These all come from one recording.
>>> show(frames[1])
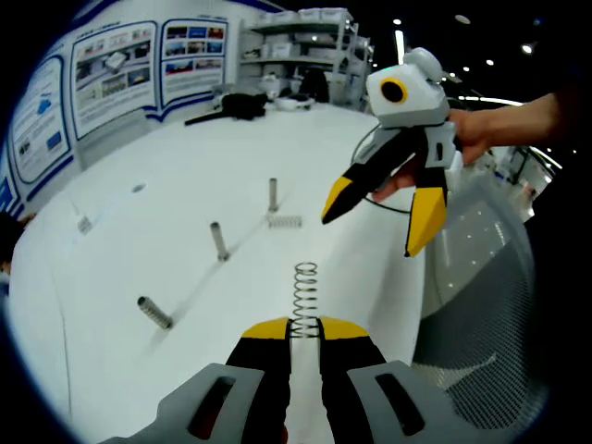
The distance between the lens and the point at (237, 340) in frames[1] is 171 mm.
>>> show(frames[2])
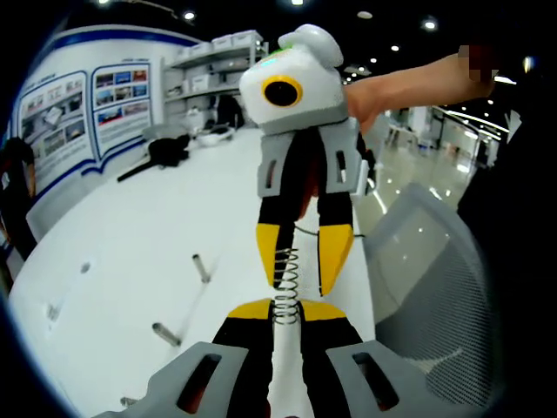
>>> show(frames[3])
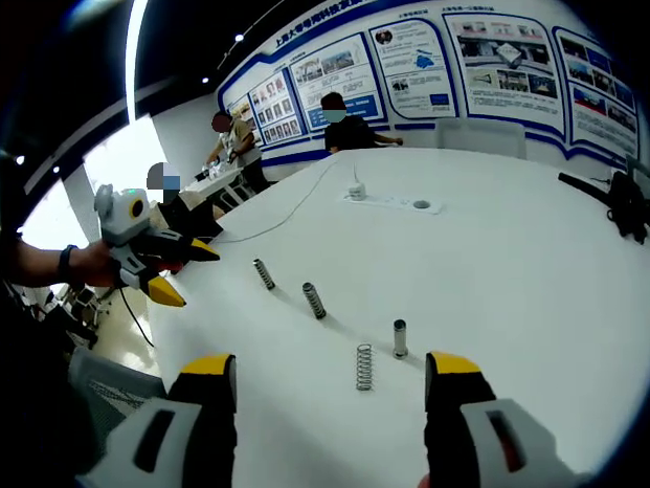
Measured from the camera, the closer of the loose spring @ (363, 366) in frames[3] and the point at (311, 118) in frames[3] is the loose spring @ (363, 366) in frames[3].
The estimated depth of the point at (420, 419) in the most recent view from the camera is 139 mm.
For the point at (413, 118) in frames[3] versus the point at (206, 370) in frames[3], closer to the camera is the point at (206, 370) in frames[3].
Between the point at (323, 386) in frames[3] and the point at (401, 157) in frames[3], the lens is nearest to the point at (323, 386) in frames[3].
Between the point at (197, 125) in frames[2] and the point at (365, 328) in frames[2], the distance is 2596 mm.
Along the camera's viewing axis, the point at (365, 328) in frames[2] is 203 mm out.
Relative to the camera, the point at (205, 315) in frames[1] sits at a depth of 185 mm.
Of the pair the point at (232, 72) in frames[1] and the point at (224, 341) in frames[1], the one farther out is the point at (232, 72) in frames[1].
